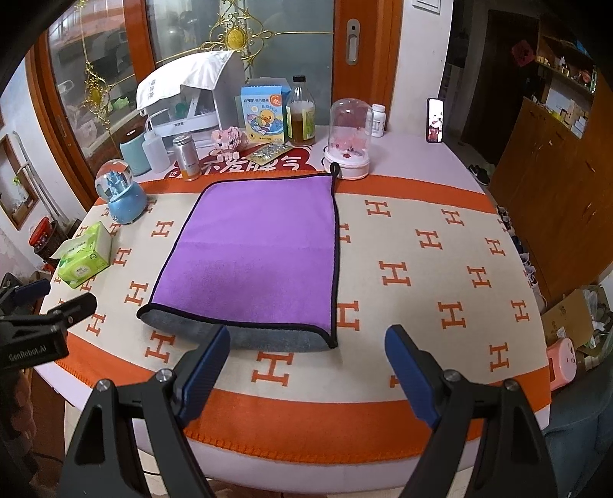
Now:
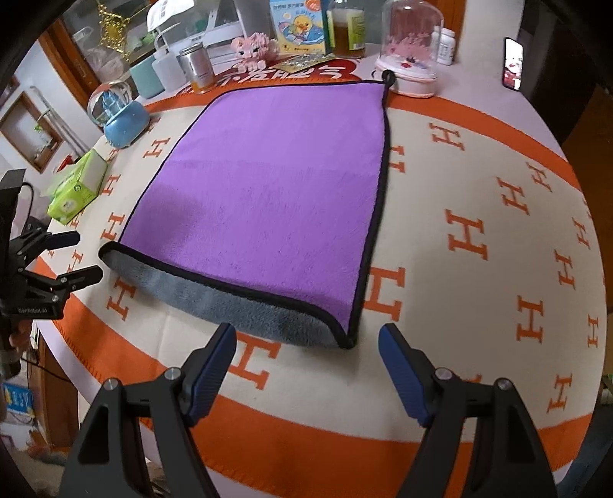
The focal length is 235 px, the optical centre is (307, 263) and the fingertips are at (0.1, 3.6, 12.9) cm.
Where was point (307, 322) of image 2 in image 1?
[309, 336]
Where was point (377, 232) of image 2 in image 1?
[337, 282]
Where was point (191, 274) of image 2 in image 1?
[226, 321]
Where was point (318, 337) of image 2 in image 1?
[316, 344]
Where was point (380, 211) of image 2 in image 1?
[337, 269]
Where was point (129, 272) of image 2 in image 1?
[171, 325]
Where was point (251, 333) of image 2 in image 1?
[273, 351]
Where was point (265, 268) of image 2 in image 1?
[275, 311]
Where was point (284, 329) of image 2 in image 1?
[296, 343]
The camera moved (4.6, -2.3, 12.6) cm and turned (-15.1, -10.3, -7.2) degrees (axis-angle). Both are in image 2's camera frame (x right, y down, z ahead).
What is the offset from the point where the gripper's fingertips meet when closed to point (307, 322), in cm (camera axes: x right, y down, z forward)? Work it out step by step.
Match in image 1: (309, 336)
Lens distortion: small
Without the rotation = (309, 336) rotated by (15.1, 10.3, 7.2) degrees = (346, 275)
Parallax in y = 275 - 322 = -47 px
Pixels from centre = 275 - 263 = 12 px
Depth = (focal length · move down - pixels from centre · move ahead) / parallax = (235 · (-2.3) - 12 · 12.6) / (-47) = (-540.5 - 151.2) / (-47) = -691.7 / (-47) = 14.7 cm
Right of the camera = (x - centre x) · depth / focal length = (307 - 307) · 14.7 / 235 = 0.0 cm
Down from the camera = (y - centre y) · depth / focal length = (322 - 263) · 14.7 / 235 = 3.7 cm
Offset = (right, down, depth) - fingertips = (0.0, 3.7, 14.7) - (0.1, 3.6, 12.9) = (-0.1, 0.1, 1.8) cm
Would the fingertips close on that exact spot? no
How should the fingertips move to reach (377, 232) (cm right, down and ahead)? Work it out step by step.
Match in image 1: (337, 282)
Lens distortion: small
Without the rotation = (337, 282) rotated by (15.1, 10.3, 7.2) degrees = (383, 226)
Parallax in x = 383 - 377 = 6 px, too small to triangulate
Depth ≈ 19.6 cm
Right of the camera ≈ 6.1 cm
Down from the camera ≈ -2.7 cm
Offset = (right, down, depth) - fingertips = (6.1, -2.7, 19.6) - (0.1, 3.6, 12.9) = (6.0, -6.3, 6.7) cm
Would the fingertips close on that exact spot? no
